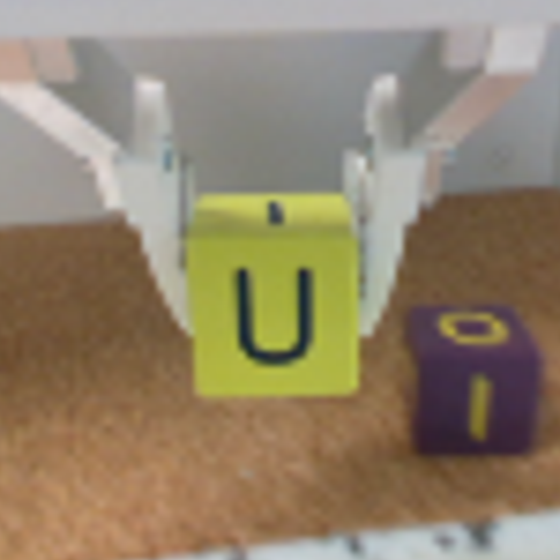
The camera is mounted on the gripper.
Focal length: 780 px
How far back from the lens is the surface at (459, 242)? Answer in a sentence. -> It's 389 mm away.
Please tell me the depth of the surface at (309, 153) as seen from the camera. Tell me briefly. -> Around 458 mm.
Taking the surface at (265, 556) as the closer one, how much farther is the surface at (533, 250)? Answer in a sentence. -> The surface at (533, 250) sits 185 mm further back.
